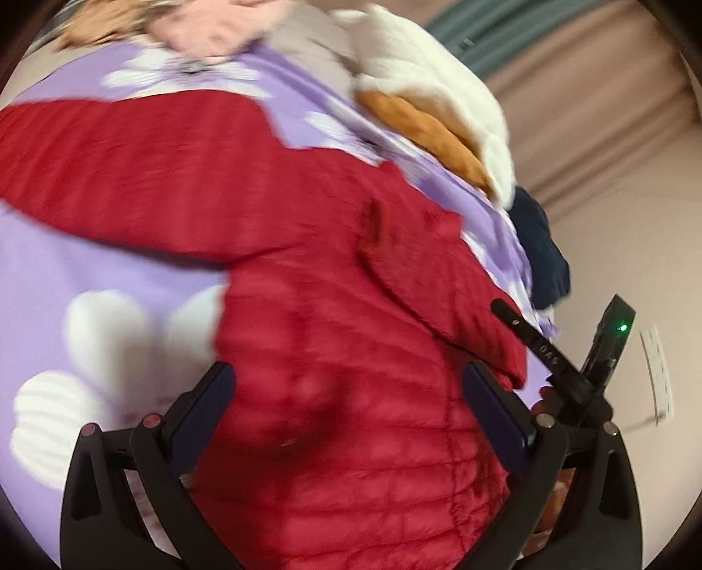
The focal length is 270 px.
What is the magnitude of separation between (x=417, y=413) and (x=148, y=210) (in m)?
0.256

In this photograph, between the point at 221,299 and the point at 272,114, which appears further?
the point at 272,114

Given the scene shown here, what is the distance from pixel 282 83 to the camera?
1.171 feet

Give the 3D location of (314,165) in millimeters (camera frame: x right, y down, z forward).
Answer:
(-39, -124, 258)

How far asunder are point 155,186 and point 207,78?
267mm

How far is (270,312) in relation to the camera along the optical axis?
0.173 metres

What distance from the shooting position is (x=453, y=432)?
0.228 meters

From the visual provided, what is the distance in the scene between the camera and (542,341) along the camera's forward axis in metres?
0.168

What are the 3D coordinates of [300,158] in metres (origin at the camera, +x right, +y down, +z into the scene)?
(-0.051, -0.127, 0.245)

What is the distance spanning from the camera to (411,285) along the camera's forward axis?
0.287 m

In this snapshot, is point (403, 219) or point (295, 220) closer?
point (295, 220)

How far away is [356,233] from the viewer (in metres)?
0.261

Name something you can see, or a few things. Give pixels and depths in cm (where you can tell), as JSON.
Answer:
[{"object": "jacket", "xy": [334, 351], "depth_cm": 19.1}, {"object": "sleeve", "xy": [110, 154]}]

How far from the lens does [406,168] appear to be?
0.445 m

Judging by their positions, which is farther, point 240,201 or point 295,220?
point 295,220

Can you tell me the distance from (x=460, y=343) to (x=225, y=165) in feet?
0.992

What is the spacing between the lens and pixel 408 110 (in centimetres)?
37.7

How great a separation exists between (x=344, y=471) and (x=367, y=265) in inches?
7.05
